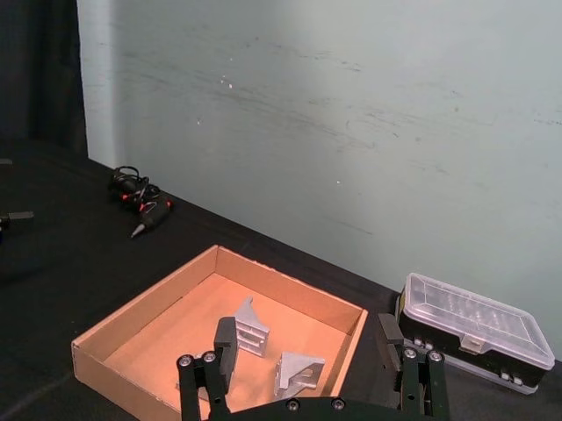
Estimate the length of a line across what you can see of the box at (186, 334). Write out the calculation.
Physical size ≈ 27.8 cm
Endpoints: (72, 353), (358, 307)
Size in the image = √((358 - 72)² + (353 - 307)²) = 290 px
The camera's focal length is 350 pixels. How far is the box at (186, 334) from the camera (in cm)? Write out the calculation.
Depth = focal length · physical size / size in the image = 350 · 27.8 / 290 = 33.6 cm
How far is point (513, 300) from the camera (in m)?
0.685
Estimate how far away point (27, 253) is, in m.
0.411
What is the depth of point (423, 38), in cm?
62.1
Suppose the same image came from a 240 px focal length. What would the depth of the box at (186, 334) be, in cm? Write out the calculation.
Depth = focal length · physical size / size in the image = 240 · 27.8 / 290 = 23.0 cm
